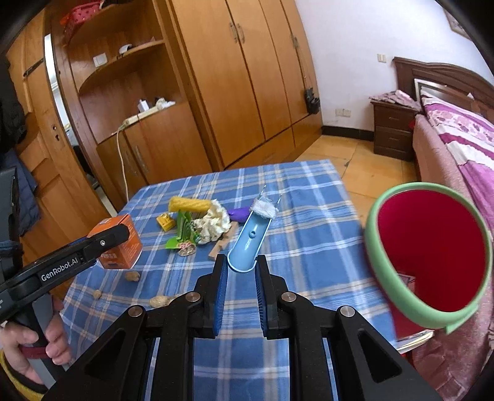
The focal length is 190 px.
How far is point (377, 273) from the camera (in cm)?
16.8
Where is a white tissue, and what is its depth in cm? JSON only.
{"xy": [215, 223], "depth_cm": 27.6}
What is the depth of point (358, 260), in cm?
20.6
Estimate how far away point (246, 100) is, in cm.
98.3
